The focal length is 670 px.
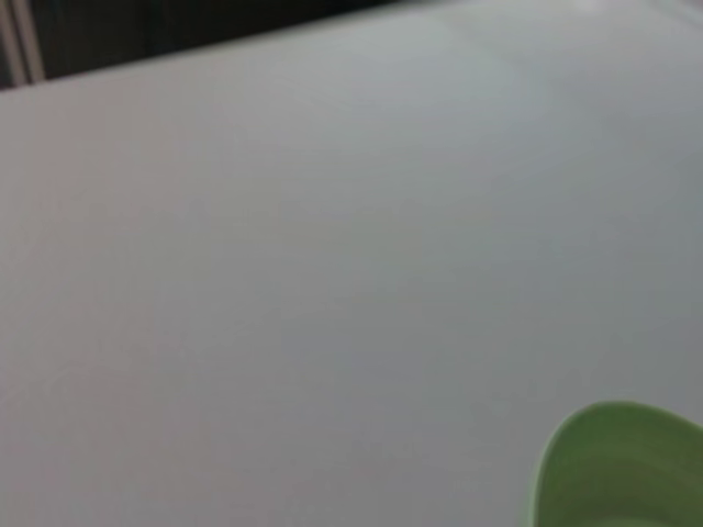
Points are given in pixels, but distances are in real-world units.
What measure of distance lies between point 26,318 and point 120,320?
0.198 feet

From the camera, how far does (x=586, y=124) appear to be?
2.118 ft

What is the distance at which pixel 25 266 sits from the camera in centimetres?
48.3

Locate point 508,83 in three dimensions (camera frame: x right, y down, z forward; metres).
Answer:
(0.168, -0.188, 0.692)

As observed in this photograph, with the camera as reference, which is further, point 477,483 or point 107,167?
point 107,167

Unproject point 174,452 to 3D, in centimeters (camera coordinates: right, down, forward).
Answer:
(-9.8, 10.8, 38.9)

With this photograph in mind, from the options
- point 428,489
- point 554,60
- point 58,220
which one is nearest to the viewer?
point 428,489

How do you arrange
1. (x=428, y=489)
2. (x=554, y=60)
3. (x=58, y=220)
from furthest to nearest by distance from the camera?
(x=554, y=60) → (x=58, y=220) → (x=428, y=489)

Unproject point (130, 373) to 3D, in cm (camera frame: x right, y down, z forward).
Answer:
(-13.5, 6.8, 42.4)

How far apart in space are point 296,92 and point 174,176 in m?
0.169

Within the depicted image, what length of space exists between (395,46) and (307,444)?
49.4 centimetres

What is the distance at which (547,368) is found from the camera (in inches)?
17.49

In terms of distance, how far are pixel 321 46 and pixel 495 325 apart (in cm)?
41.0

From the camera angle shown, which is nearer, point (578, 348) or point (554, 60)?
point (578, 348)

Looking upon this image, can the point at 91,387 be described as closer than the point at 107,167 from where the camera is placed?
Yes

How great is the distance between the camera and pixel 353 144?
606mm

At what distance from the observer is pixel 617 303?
1.595ft

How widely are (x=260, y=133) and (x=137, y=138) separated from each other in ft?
0.355

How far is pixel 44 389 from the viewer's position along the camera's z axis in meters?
0.413

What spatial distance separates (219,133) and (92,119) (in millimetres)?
116

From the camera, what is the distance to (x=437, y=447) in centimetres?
40.0

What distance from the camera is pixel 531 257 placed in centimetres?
51.4

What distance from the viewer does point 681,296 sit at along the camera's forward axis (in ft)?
1.622
